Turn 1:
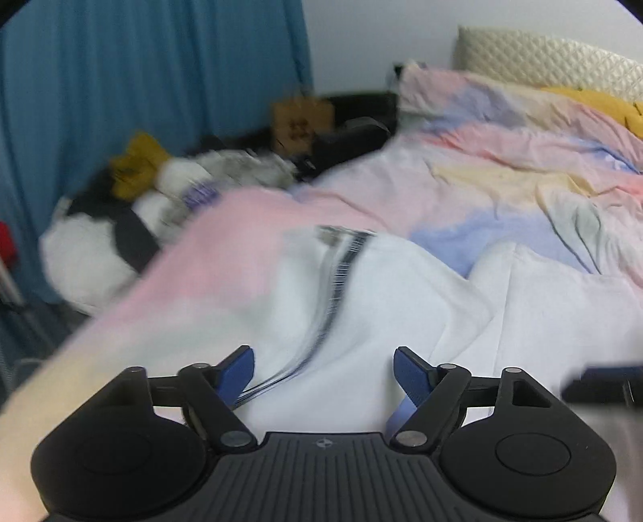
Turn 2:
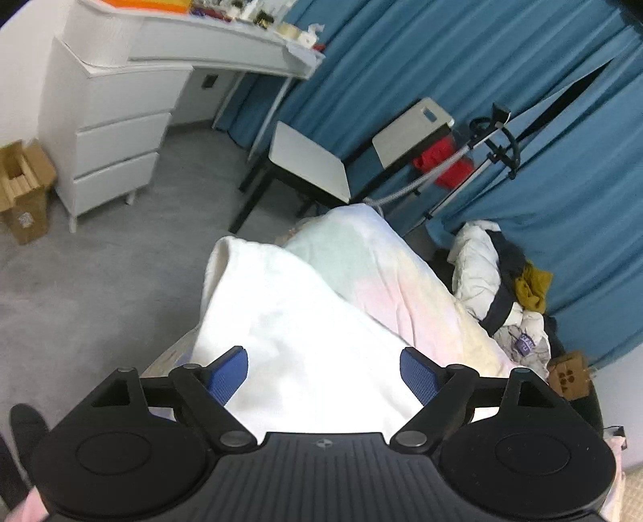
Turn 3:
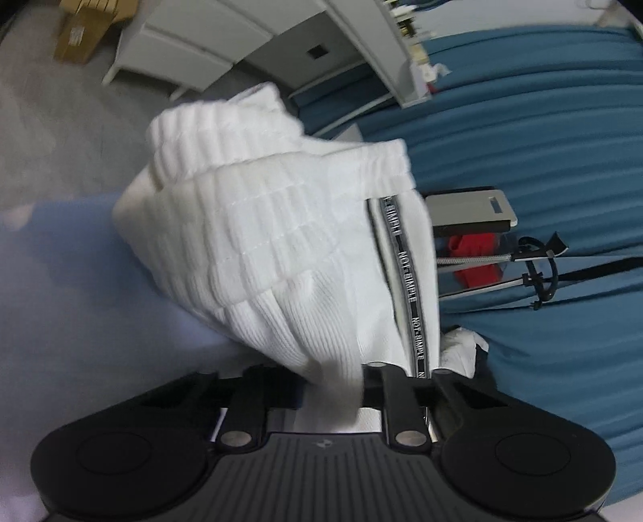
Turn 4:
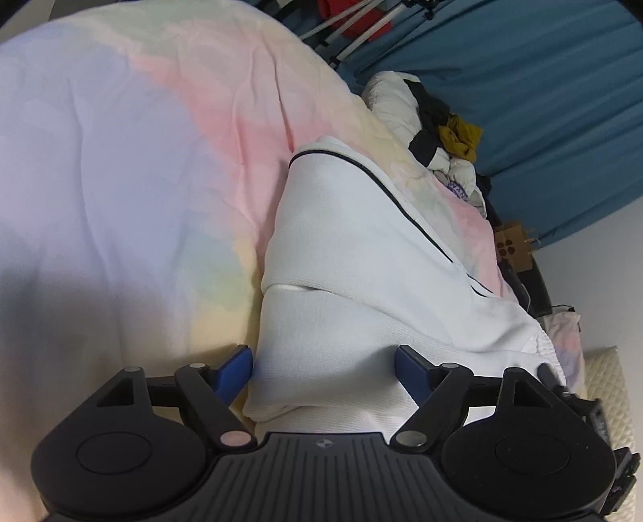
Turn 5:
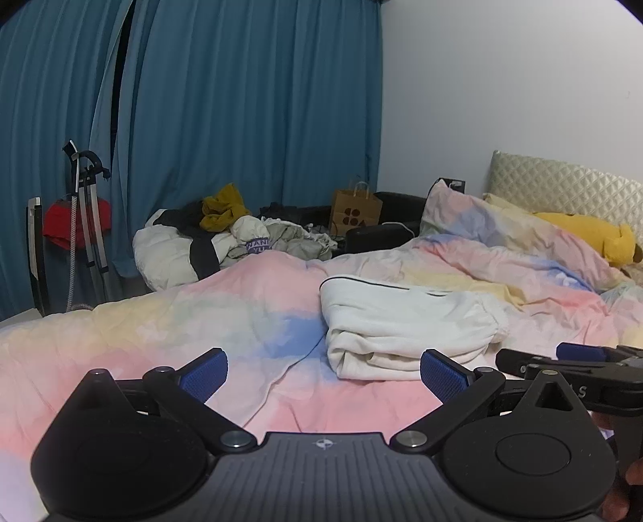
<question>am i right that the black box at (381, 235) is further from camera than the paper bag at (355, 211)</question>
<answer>no</answer>
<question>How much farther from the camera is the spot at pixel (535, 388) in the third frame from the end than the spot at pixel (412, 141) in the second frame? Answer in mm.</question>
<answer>170 millimeters</answer>
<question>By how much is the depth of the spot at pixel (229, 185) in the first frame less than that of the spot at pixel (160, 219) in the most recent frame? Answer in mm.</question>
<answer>485 millimeters</answer>
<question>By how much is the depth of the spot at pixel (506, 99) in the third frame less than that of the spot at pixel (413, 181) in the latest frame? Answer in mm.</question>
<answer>730 millimeters</answer>
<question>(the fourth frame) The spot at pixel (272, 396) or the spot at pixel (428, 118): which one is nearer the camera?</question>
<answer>the spot at pixel (272, 396)</answer>
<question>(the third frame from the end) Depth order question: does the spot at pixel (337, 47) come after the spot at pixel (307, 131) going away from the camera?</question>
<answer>no</answer>
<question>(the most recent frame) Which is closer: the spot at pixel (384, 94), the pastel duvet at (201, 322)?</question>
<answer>the pastel duvet at (201, 322)</answer>
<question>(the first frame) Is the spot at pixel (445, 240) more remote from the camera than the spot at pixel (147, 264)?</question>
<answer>no</answer>
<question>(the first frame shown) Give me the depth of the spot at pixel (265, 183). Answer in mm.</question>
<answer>~981 millimeters</answer>
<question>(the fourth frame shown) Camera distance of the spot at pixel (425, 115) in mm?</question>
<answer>~1149 millimeters</answer>
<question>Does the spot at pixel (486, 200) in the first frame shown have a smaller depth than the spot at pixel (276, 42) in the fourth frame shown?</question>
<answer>no</answer>
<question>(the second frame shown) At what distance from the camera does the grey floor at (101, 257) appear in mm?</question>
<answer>~940 millimeters</answer>
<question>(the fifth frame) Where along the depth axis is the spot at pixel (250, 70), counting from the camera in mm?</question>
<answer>~1447 millimeters</answer>
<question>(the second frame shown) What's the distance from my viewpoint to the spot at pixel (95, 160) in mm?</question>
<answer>~703 millimeters</answer>
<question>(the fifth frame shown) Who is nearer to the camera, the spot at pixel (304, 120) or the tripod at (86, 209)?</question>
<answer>the tripod at (86, 209)</answer>
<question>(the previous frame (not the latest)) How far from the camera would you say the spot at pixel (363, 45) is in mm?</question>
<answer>~1146 millimeters</answer>
